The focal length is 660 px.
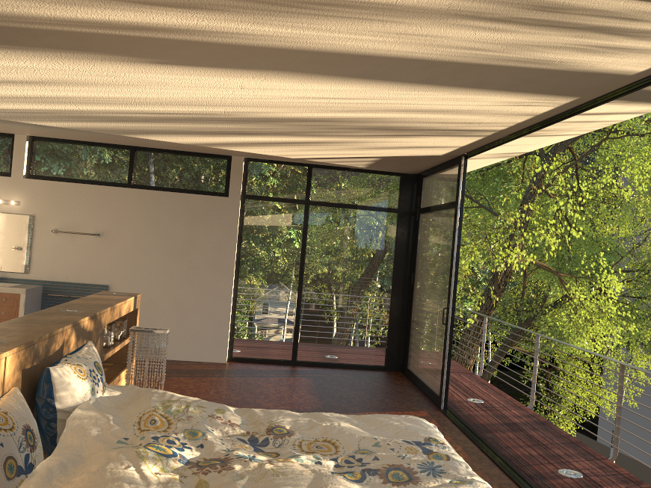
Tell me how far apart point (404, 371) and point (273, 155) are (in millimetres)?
3815

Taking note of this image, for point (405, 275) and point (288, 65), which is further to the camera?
point (405, 275)

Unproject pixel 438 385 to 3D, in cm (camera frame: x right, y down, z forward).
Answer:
(112, 142, 655)

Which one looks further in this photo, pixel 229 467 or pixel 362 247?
pixel 362 247

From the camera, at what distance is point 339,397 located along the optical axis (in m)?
6.59

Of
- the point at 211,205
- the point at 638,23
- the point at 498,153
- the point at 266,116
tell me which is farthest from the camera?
the point at 211,205

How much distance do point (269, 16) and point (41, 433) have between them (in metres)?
2.13

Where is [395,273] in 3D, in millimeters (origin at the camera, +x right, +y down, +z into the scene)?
(870, 365, 8235)

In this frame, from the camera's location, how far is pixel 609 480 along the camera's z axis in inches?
181

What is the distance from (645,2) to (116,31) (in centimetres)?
168

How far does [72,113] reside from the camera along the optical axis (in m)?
3.29

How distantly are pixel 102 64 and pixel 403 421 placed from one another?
2288 mm

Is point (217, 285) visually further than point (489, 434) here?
Yes

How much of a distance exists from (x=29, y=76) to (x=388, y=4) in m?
1.43

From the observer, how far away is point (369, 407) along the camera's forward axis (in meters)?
6.28

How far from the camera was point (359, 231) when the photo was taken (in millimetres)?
8198

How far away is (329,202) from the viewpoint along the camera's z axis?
8163 mm

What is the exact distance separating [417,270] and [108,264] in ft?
11.9

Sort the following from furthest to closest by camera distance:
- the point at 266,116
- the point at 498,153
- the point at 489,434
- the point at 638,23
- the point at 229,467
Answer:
the point at 498,153 > the point at 489,434 > the point at 266,116 > the point at 229,467 > the point at 638,23

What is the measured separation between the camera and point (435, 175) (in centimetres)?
738

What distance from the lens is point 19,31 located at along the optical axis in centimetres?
203

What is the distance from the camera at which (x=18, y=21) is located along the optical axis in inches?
76.5

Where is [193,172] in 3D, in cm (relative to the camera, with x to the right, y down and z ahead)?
(-157, -86, 799)
